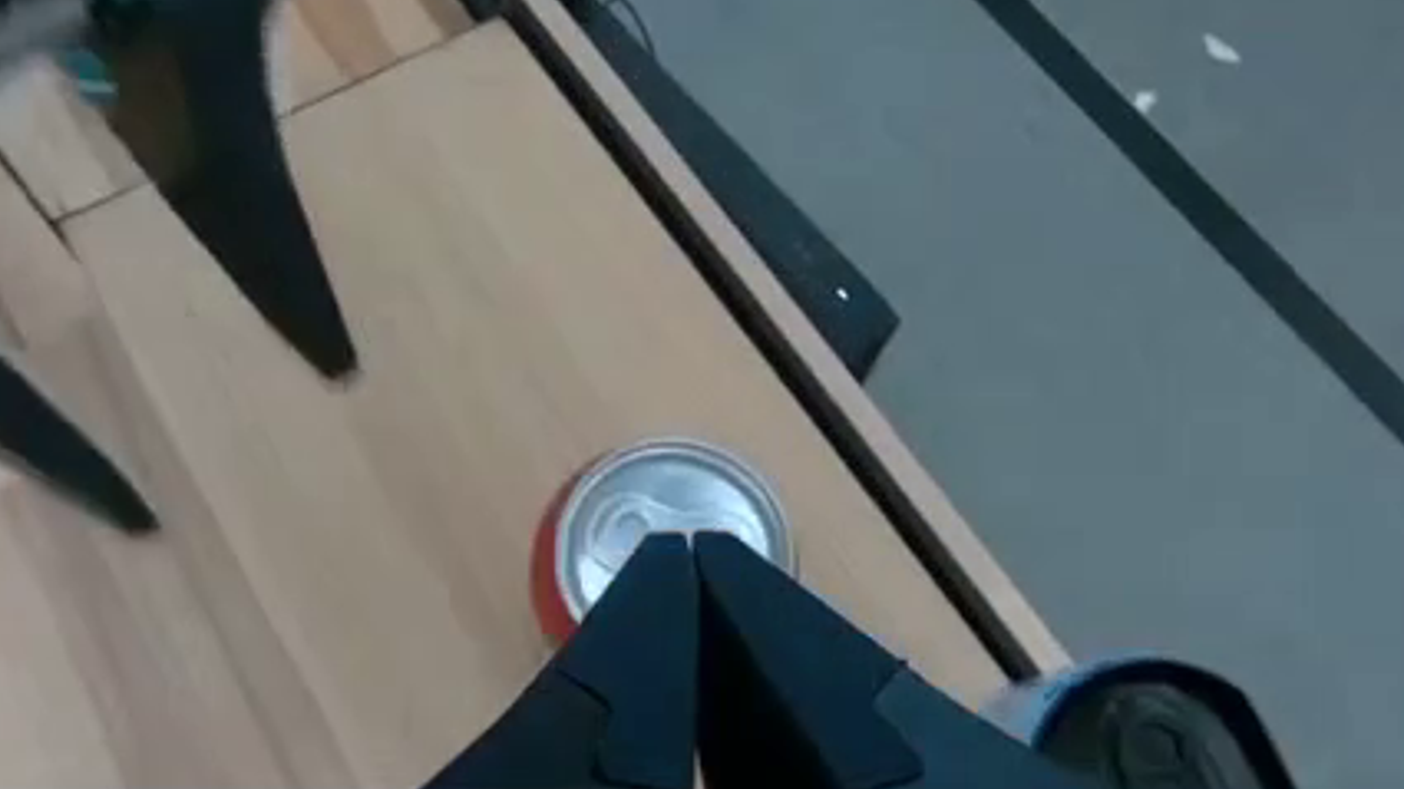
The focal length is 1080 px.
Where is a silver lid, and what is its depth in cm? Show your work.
Location: (685, 486)
Edge pixels: (556, 541), (775, 492)
Span in the image = √((775 − 556)² + (541 − 492)²) = 224 px
Actual span ≈ 5.3 cm
Depth = focal length × actual span / span in the image = 1080 × 5.3 / 224 = 25.6 cm
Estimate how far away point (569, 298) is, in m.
0.40
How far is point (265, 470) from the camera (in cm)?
37.2
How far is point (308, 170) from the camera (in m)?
0.42
